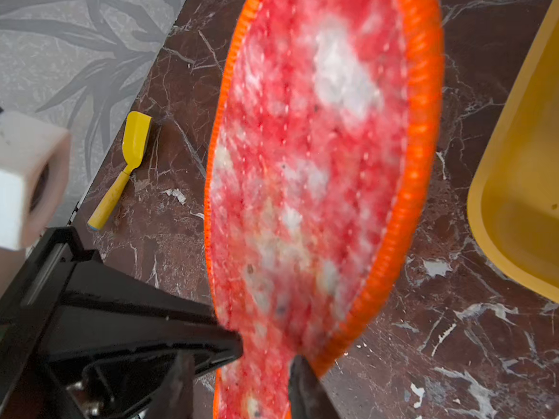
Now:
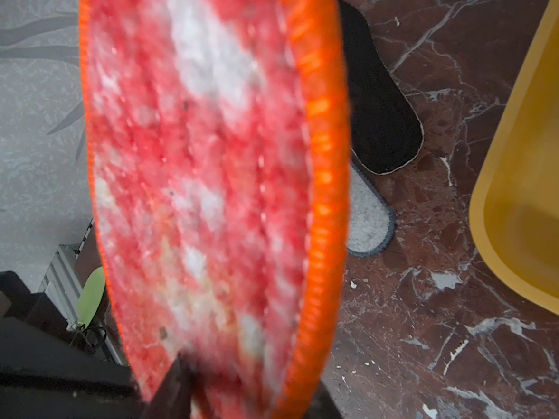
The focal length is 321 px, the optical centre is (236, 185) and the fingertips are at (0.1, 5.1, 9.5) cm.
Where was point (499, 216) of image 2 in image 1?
[492, 207]
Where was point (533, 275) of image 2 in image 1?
[521, 261]
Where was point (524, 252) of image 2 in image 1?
[512, 241]
